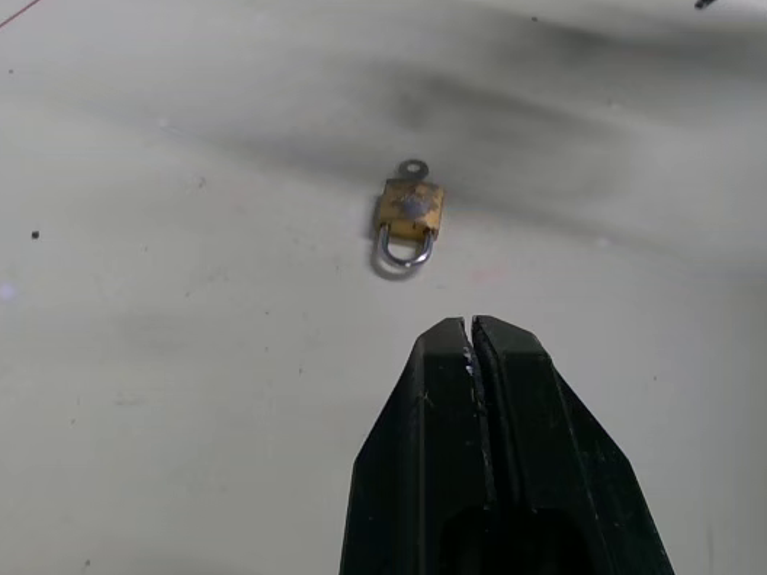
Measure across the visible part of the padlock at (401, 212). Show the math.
Actual size ≈ 2.3 cm
Edge pixels: (378, 209), (441, 219)
Size in the image = √((441 - 378)² + (219 - 209)²) = 64 px
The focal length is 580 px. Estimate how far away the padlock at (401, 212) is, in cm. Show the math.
Depth = focal length · actual size / size in the image = 580 · 2.3 / 64 = 20.8 cm
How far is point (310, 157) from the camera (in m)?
0.231
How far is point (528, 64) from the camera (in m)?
0.289
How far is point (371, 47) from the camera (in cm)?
28.2
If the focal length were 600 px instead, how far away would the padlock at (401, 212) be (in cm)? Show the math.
Depth = focal length · actual size / size in the image = 600 · 2.3 / 64 = 21.6 cm
